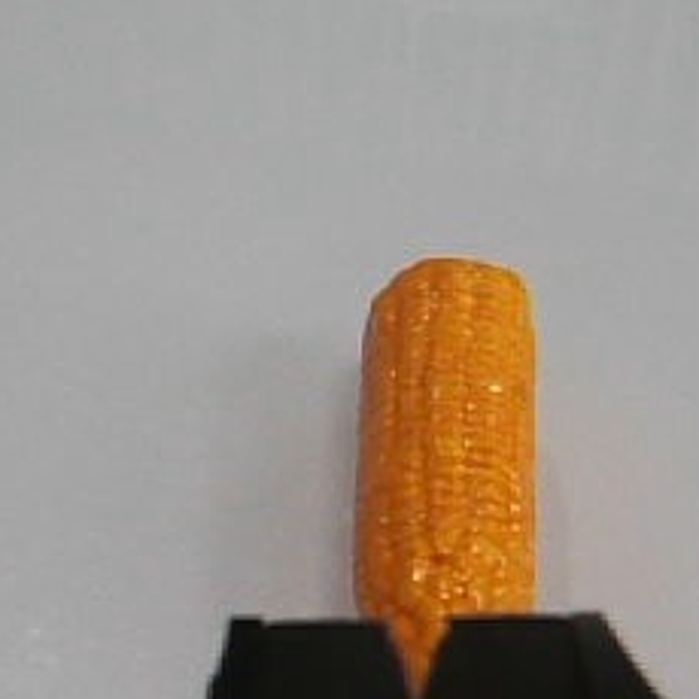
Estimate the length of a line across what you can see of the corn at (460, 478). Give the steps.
Physical size ≈ 4.0 cm
Opposite edges: (357, 478), (536, 478)
Size in pixels = 536 − 357 = 179 px
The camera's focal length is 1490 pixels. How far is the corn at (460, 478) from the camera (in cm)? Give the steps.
Depth = focal length × physical size ÷ size in pixels = 1490 × 4.0 ÷ 179 = 33.3 cm
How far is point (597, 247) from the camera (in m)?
0.482
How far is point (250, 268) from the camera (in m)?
0.452
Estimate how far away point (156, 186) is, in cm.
48.9
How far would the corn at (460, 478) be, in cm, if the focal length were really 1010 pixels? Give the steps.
Depth = focal length × physical size ÷ size in pixels = 1010 × 4.0 ÷ 179 = 22.6 cm
